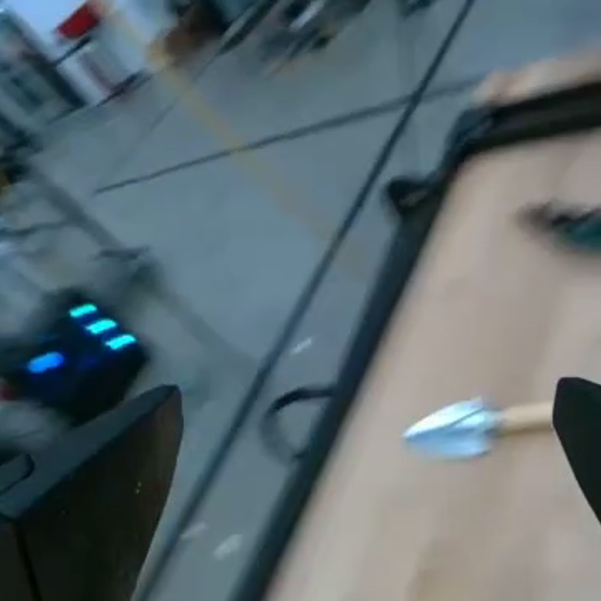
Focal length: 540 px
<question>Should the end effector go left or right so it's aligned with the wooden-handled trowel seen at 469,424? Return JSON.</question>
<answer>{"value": "right"}</answer>
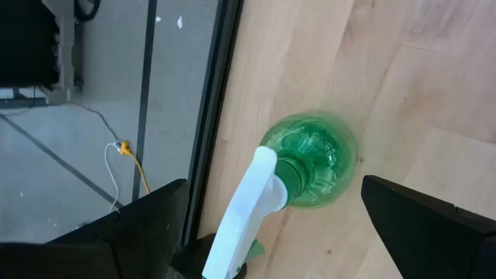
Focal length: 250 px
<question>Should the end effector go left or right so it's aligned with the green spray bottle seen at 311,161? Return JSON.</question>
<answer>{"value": "right"}</answer>
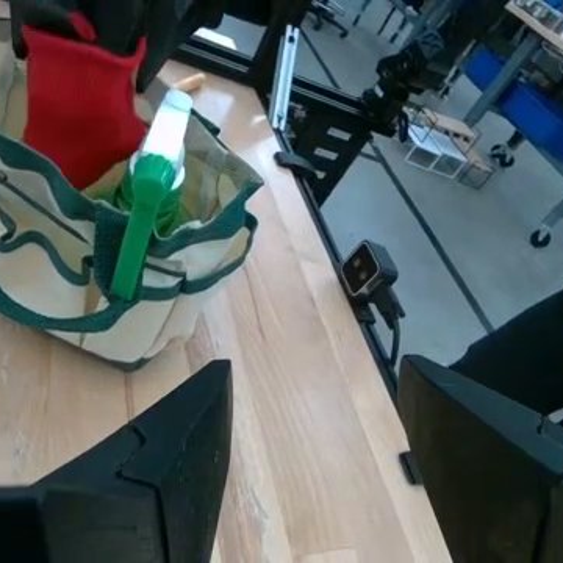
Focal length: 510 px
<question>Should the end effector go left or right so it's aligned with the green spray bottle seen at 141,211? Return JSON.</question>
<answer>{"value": "left"}</answer>
